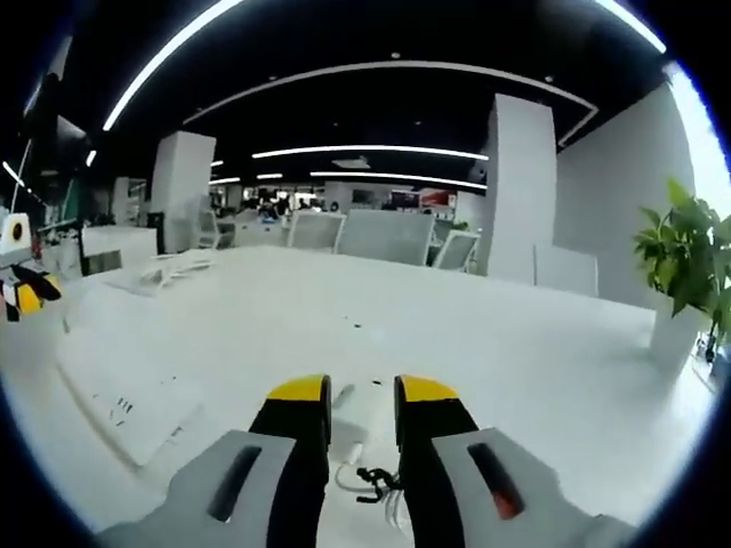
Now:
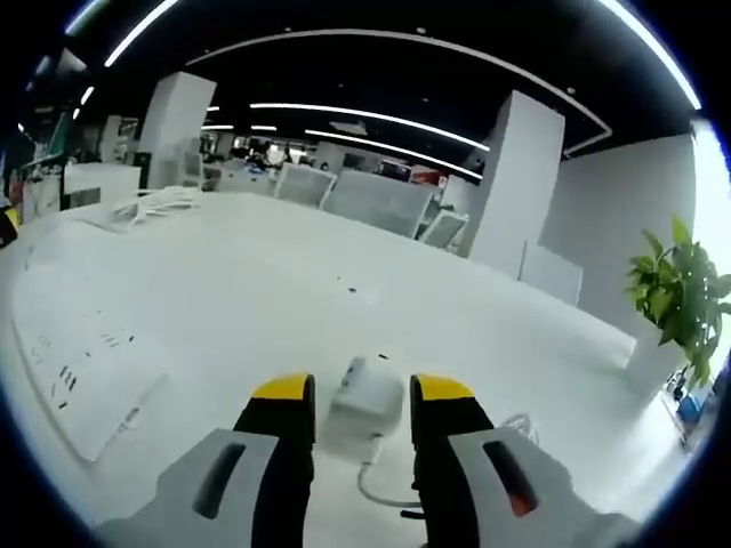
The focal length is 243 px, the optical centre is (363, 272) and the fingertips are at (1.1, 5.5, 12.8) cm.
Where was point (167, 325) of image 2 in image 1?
[202, 368]
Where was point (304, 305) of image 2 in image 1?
[315, 344]
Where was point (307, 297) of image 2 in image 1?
[318, 337]
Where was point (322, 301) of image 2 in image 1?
[331, 339]
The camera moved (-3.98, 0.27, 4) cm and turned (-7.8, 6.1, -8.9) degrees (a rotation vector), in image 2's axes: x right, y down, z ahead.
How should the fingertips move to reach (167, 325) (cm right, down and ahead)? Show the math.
In image 1: (202, 368)
Lens distortion: too large to triangulate
Estimated depth ≈ 14.4 cm
Right of the camera ≈ -15.8 cm
Down from the camera ≈ 4.3 cm
Offset = (right, down, depth) − fingertips = (-15.8, 4.3, 14.4) − (1.1, 5.5, 12.8) = (-16.9, -1.2, 1.6) cm
Between the fingers? no
